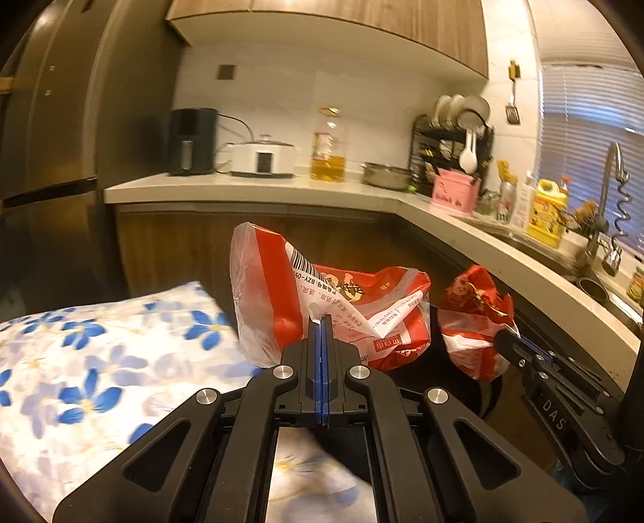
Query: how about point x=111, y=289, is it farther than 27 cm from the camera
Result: Yes.
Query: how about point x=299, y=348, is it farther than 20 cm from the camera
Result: No.
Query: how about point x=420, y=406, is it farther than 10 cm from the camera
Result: No.
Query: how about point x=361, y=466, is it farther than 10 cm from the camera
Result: Yes.
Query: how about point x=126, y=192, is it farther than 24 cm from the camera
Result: Yes.
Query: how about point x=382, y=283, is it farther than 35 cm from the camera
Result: No.
